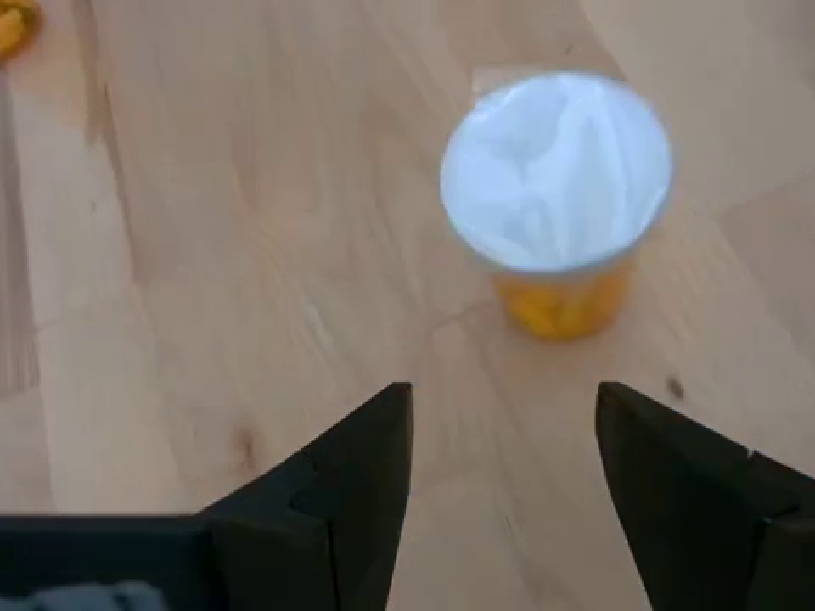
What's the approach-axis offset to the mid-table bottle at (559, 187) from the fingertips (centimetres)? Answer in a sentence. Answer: The approach depth from the fingertips to the mid-table bottle at (559, 187) is about 1.3 cm.
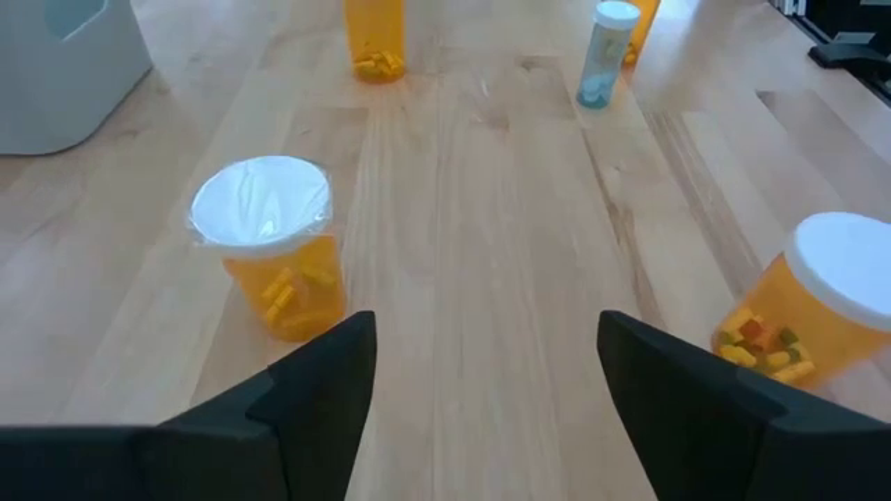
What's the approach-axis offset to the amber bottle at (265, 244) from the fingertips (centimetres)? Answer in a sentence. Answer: The approach depth from the fingertips to the amber bottle at (265, 244) is about 3.5 cm.
